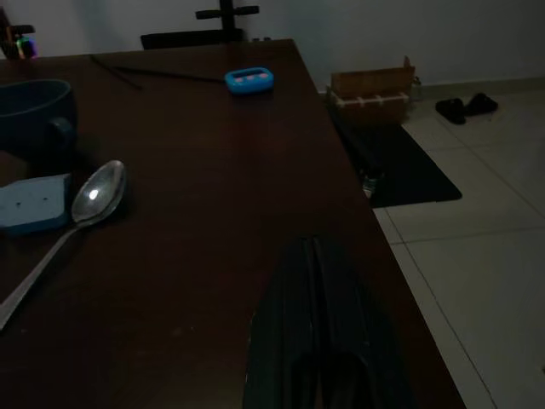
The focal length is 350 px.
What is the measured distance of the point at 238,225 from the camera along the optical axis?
10.97 inches

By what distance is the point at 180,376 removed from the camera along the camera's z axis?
18.9 cm

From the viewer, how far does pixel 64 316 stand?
0.22 metres

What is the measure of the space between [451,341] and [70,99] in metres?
0.95

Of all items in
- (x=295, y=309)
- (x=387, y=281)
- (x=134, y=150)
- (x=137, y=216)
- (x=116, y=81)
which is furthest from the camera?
(x=116, y=81)

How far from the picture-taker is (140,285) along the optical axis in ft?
0.78

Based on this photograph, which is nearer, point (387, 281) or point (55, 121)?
point (387, 281)

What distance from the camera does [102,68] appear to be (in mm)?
605

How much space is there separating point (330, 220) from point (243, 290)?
94 mm

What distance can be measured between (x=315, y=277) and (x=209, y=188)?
0.25 meters

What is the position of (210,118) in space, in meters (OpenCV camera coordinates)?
(-0.079, -0.105, 0.435)

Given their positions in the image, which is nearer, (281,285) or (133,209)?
(281,285)

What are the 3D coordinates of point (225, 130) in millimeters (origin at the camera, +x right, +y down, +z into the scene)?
(-57, -82, 404)

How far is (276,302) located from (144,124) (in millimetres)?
406

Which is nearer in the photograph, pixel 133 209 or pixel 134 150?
pixel 133 209

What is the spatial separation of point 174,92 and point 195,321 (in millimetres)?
386

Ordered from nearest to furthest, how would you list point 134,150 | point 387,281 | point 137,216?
point 387,281
point 137,216
point 134,150

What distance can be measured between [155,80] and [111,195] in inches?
12.75

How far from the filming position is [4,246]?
0.891 ft

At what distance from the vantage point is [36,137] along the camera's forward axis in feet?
1.07

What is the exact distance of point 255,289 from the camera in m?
0.23

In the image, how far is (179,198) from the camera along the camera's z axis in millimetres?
309

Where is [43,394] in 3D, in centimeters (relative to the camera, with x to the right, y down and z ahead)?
(-12.4, 10.4, 18.4)
